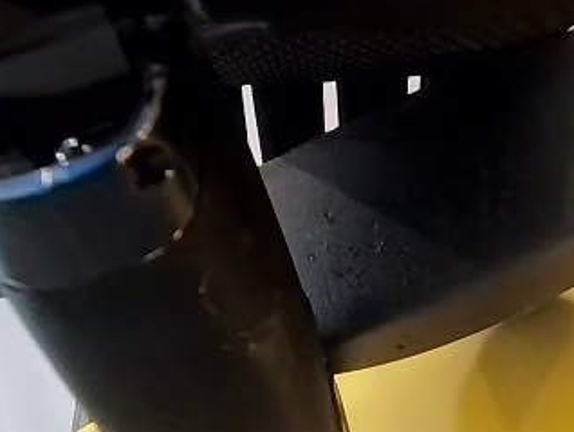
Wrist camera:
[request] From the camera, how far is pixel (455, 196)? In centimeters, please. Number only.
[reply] 8.1
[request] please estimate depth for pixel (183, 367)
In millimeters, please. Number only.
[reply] 61
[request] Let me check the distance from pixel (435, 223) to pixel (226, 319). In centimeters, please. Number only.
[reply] 3.7
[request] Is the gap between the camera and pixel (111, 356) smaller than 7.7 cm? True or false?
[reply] true
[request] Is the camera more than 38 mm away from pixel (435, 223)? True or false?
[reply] true
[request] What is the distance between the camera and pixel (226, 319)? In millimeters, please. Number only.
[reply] 59
